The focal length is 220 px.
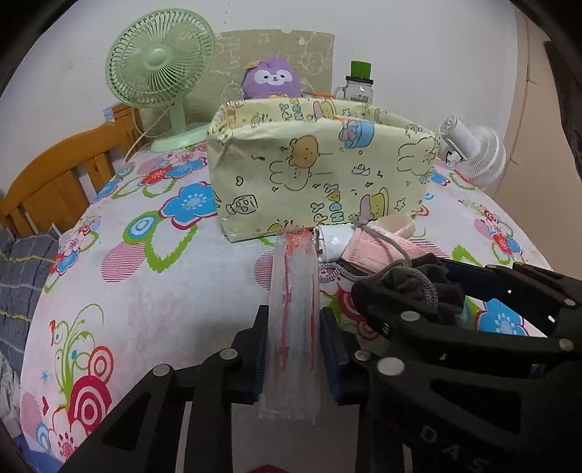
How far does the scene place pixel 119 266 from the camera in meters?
0.168

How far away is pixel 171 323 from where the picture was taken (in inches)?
5.29

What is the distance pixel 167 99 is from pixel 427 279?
0.485 meters

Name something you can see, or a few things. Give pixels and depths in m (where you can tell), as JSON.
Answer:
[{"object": "yellow cartoon-print box", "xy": [320, 171], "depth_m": 0.153}, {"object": "flowered tablecloth", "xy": [146, 273], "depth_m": 0.164}, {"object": "green fan", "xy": [160, 69]}]

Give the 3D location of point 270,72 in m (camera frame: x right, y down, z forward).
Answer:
(-0.055, -0.440, 0.407)

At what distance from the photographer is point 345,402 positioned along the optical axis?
2.43 inches

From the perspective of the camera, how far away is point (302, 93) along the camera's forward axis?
50.9 cm

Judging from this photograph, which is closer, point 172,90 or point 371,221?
point 371,221

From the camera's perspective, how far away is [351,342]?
8.3 centimetres

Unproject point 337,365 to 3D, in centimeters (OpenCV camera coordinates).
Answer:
(1.5, 3.9, 7.1)

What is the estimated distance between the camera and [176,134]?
41.3 centimetres

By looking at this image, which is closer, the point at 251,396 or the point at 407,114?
the point at 251,396

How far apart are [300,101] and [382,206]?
0.563 feet

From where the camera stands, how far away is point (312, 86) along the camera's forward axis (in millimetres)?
513

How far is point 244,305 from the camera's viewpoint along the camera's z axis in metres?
0.148

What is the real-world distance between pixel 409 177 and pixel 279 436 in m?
0.217

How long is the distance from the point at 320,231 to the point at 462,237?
178 millimetres

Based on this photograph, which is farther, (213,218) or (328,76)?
(328,76)
